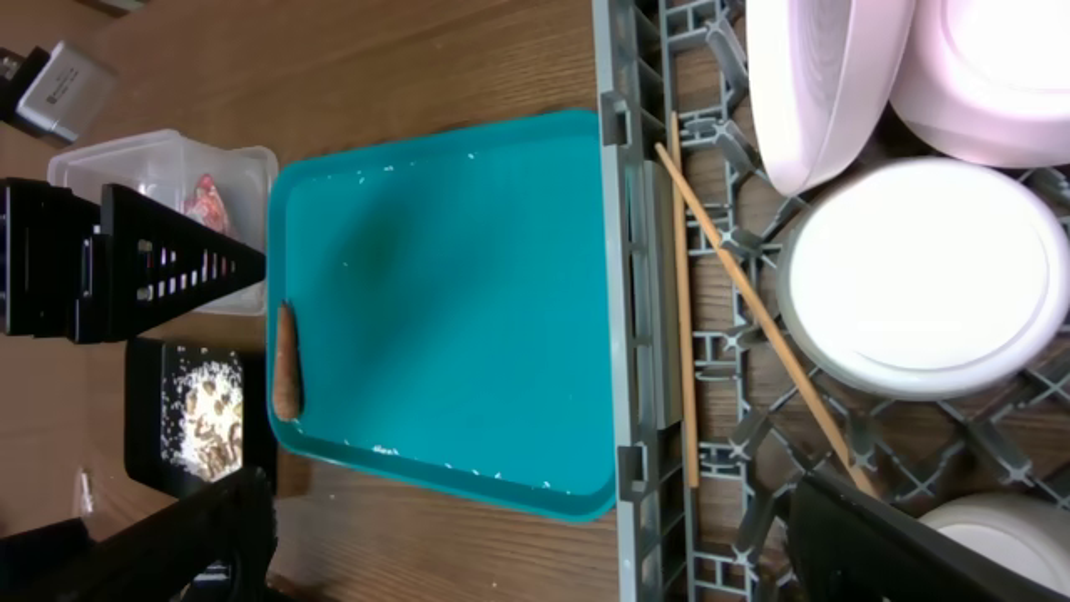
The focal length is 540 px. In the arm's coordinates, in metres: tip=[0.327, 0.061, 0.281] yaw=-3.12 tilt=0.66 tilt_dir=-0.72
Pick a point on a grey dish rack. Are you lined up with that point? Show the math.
Grey dish rack: pixel (681, 566)
Where the gripper would land if lowered vertically: (755, 354)
Gap right in the image ≈ -0.040 m
Gap up in the image ≈ -0.134 m
Image right, in the arm's axes = (cos(yaw), sin(yaw)) = (cos(-3.12), sin(-3.12)) = (-1.000, -0.022)
Image up, in the arm's axes = (-sin(yaw), cos(yaw)) = (0.022, -1.000)
Move = gap right × image right + gap up × image up = -0.040 × (-1.000, -0.022) + (-0.134) × (0.022, -1.000) = (0.037, 0.135) m
New position = tip + move = (0.327, 0.061) + (0.037, 0.135) = (0.364, 0.196) m
Length of the move = √(0.037² + 0.135²) = 0.140 m
Lined up (within 0.02 m)? 0.140 ≥ 0.02, so no
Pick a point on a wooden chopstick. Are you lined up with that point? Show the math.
Wooden chopstick: pixel (796, 373)
Where the gripper would land if lowered vertically: (755, 354)
Gap right in the image ≈ 0.026 m
Gap up in the image ≈ -0.007 m
Image right, in the arm's axes = (cos(yaw), sin(yaw)) = (cos(-3.12), sin(-3.12)) = (-1.000, -0.022)
Image up, in the arm's axes = (-sin(yaw), cos(yaw)) = (0.022, -1.000)
Move = gap right × image right + gap up × image up = 0.026 × (-1.000, -0.022) + (-0.007) × (0.022, -1.000) = (-0.026, 0.006) m
New position = tip + move = (0.327, 0.061) + (-0.026, 0.006) = (0.301, 0.067) m
Length of the move = √((-0.026)² + 0.006²) = 0.027 m
Lined up (within 0.02 m)? 0.027 ≥ 0.02, so no
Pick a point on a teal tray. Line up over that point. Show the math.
Teal tray: pixel (437, 233)
Where the gripper would land if lowered vertically: (755, 354)
Gap right in the image ≈ -0.264 m
Gap up in the image ≈ 0.092 m
Image right, in the arm's axes = (cos(yaw), sin(yaw)) = (cos(-3.12), sin(-3.12)) = (-1.000, -0.022)
Image up, in the arm's axes = (-sin(yaw), cos(yaw)) = (0.022, -1.000)
Move = gap right × image right + gap up × image up = -0.264 × (-1.000, -0.022) + 0.092 × (0.022, -1.000) = (0.266, -0.086) m
New position = tip + move = (0.327, 0.061) + (0.266, -0.086) = (0.593, -0.025) m
Length of the move = √(0.266² + (-0.086)²) = 0.280 m
Lined up before moving (within 0.02 m)? 0.280 ≥ 0.02, so no
